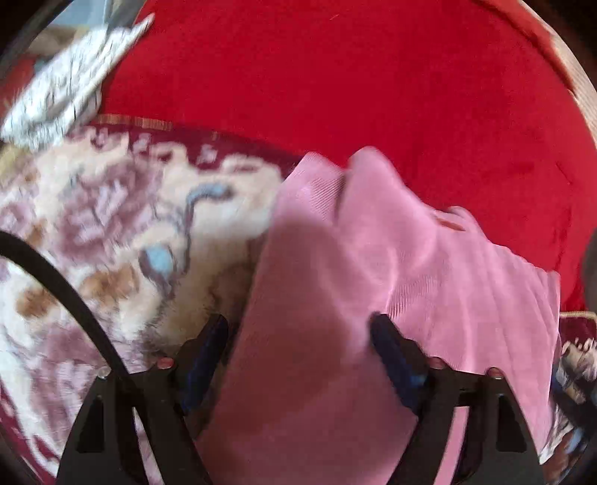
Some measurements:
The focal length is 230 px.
Q: How much farther from the camera is pixel x=134, y=197 than pixel x=449, y=348?
A: 4.5 centimetres
Q: Would you say pixel x=283, y=218 sits under 22 centimetres away from the camera?
A: Yes
Q: What's the spatial distance between pixel x=372, y=159 and pixel x=134, y=197?
A: 22.0 centimetres
